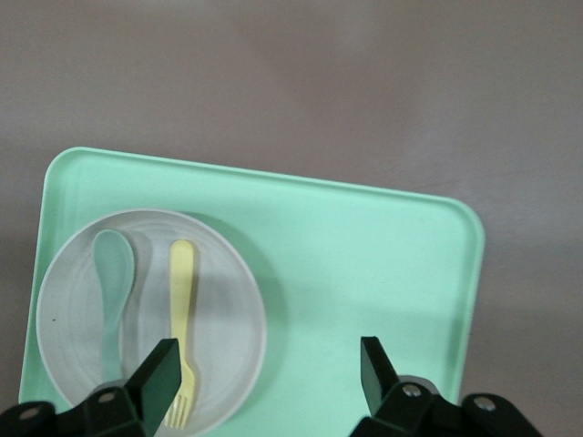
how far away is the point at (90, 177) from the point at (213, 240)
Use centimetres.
13.0 centimeters.
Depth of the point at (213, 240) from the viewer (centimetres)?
29.8 centimeters.
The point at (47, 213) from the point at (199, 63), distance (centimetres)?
19.0 centimeters.
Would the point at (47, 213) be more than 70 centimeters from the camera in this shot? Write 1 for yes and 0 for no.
0
